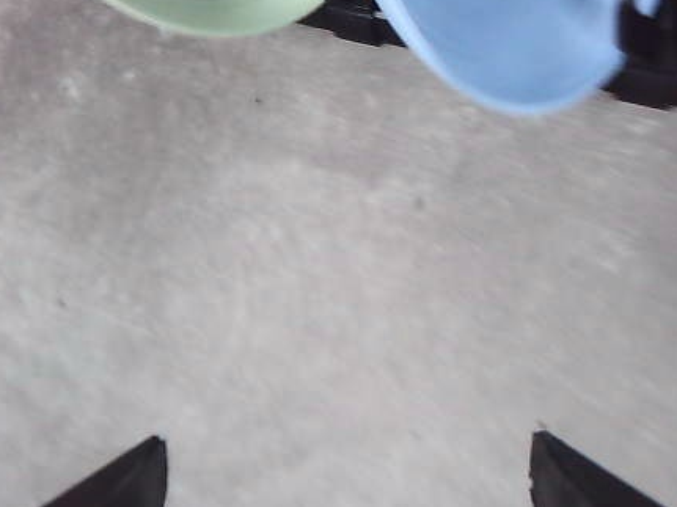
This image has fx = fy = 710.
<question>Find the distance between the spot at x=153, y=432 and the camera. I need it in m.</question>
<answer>0.364 m</answer>
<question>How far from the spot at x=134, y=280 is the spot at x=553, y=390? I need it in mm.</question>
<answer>219 mm</answer>
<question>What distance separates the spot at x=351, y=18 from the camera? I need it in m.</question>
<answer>0.334 m</answer>
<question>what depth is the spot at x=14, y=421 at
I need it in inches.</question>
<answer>15.4 in</answer>
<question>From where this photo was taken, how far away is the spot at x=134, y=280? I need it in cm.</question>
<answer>37.7 cm</answer>
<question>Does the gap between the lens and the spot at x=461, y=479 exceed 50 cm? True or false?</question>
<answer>false</answer>
